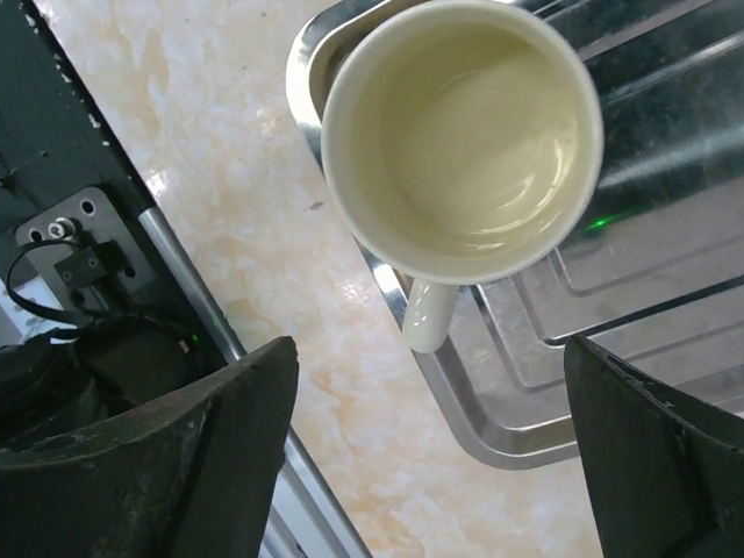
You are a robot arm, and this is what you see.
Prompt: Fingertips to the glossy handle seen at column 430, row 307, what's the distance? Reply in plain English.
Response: roughly 4.7 cm

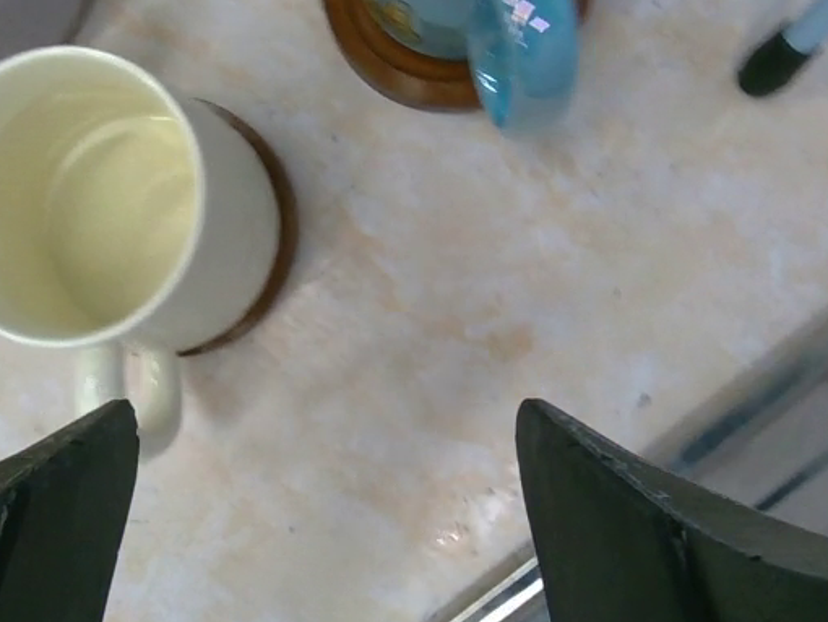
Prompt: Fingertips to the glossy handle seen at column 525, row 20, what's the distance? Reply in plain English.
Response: roughly 11.0 cm

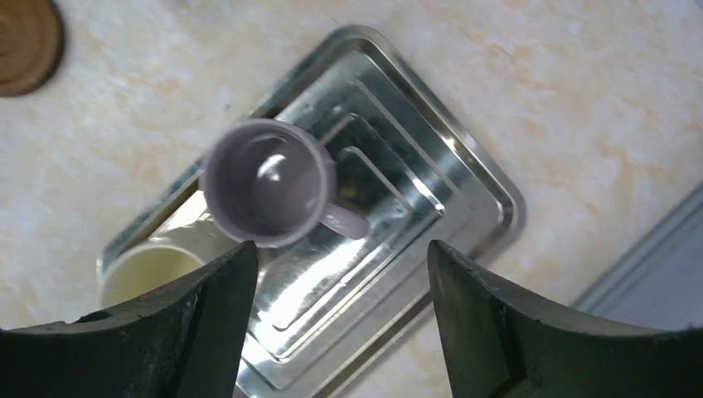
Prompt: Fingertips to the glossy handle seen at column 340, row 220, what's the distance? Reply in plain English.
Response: roughly 11.2 cm

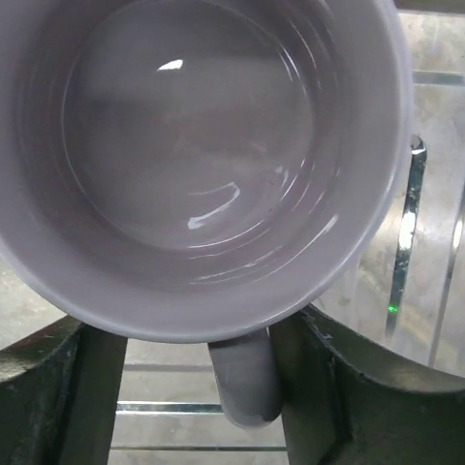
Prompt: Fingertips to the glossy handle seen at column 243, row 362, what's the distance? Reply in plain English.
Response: roughly 4.9 cm

